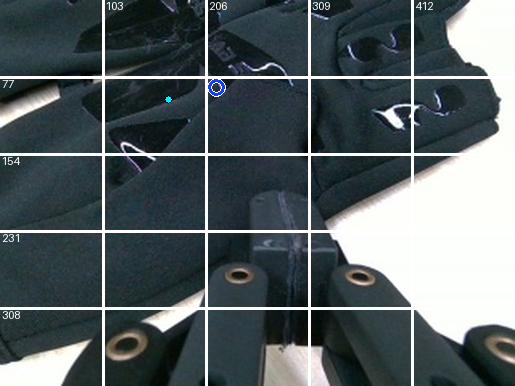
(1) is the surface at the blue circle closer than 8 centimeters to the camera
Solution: No.
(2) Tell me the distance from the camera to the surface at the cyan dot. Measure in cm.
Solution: Roughly 15.4 centimeters.
